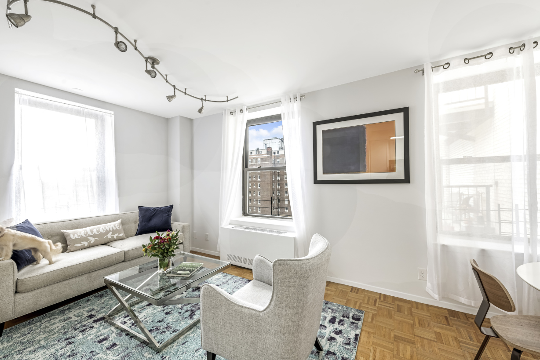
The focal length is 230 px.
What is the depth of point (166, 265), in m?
2.170
